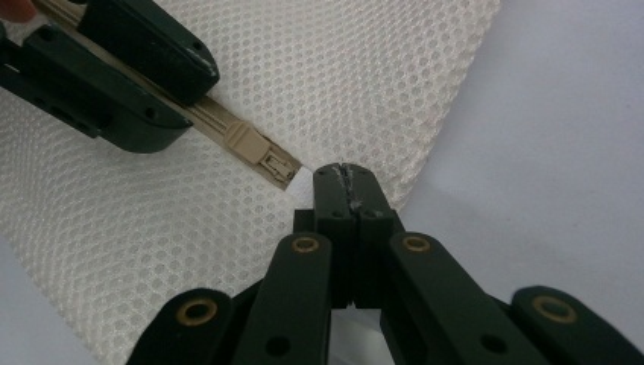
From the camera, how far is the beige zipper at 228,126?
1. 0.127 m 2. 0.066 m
1. 0.127 m
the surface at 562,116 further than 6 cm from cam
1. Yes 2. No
1. Yes
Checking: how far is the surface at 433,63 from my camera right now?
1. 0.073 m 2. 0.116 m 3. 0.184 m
2. 0.116 m
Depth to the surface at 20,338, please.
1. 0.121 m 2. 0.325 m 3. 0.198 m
1. 0.121 m
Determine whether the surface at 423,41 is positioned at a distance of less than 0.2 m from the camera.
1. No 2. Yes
2. Yes
